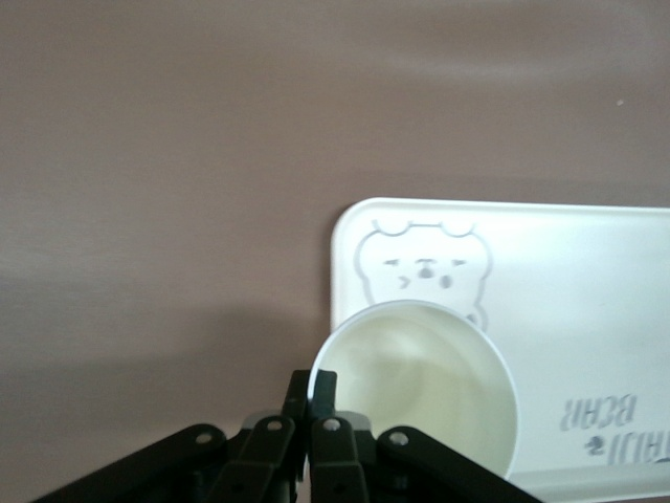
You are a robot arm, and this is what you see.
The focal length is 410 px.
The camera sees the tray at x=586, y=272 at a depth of thirty-one centimetres.
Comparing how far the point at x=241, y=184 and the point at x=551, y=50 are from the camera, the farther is the point at x=551, y=50.
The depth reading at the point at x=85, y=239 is twenty-six centimetres.
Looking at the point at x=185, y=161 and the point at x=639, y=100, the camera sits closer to the point at x=185, y=161.
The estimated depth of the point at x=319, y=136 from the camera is twenty-nine centimetres.
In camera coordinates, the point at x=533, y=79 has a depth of thirty-two centimetres.
